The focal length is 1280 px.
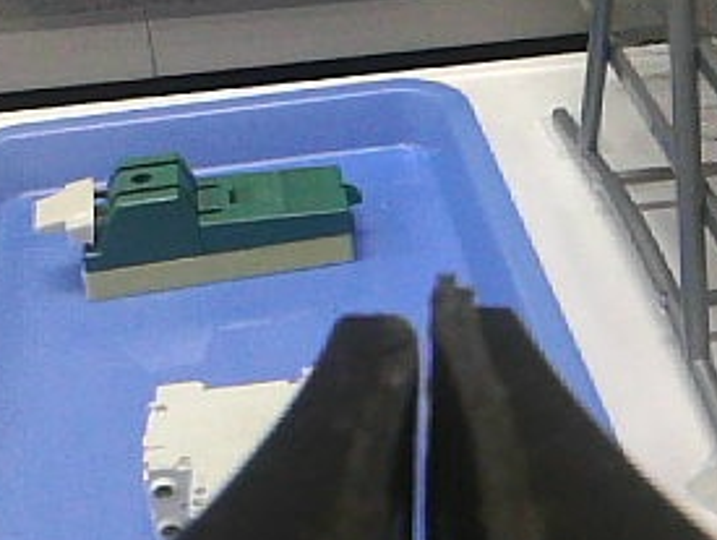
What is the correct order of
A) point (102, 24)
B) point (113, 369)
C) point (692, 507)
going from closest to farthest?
point (692, 507), point (113, 369), point (102, 24)

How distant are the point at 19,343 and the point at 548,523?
0.504 m

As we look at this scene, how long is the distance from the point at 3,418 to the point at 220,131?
0.203 m

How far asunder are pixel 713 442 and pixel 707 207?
8.8 centimetres

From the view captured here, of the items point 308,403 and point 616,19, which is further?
point 616,19

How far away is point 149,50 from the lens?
0.740 meters

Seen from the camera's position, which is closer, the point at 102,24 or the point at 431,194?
the point at 431,194

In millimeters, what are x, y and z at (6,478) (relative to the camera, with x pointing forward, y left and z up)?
(495, 129, -75)

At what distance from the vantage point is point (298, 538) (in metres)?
0.083

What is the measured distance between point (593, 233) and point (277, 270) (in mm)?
150

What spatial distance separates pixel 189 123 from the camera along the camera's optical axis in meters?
0.662

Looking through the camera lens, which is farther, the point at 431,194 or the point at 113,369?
the point at 431,194

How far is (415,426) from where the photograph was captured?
0.365 ft

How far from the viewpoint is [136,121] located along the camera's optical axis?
0.660 meters

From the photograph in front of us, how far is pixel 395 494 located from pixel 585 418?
0.050 ft

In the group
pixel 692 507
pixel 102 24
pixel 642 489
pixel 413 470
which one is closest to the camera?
pixel 642 489

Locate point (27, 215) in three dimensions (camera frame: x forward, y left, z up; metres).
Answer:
(0.643, 0.163, 0.028)

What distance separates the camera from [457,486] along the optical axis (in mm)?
100

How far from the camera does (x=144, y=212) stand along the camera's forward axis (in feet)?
1.845

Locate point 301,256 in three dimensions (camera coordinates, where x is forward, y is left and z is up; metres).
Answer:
(0.585, 0.026, 0.006)

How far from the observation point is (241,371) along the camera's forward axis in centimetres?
53.5

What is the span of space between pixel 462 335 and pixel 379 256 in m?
0.481

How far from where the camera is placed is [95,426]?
515 mm
